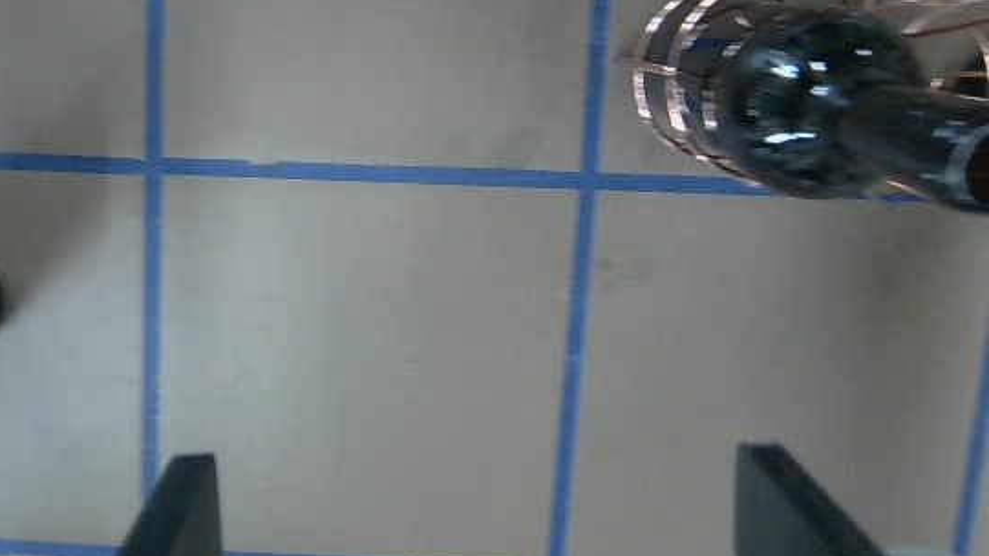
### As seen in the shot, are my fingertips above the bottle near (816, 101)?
no

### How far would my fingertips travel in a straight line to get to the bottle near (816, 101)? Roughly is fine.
roughly 19 cm

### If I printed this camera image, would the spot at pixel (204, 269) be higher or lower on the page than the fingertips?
higher

